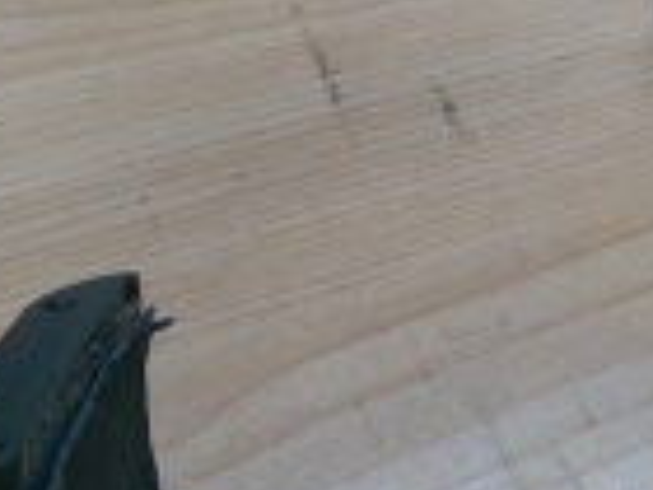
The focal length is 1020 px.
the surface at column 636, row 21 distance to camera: 22 centimetres.
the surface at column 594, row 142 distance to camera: 20 centimetres.
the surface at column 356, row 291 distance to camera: 18 centimetres.
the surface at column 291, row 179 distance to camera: 20 centimetres.
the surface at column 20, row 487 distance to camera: 7 centimetres.
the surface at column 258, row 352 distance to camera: 18 centimetres.
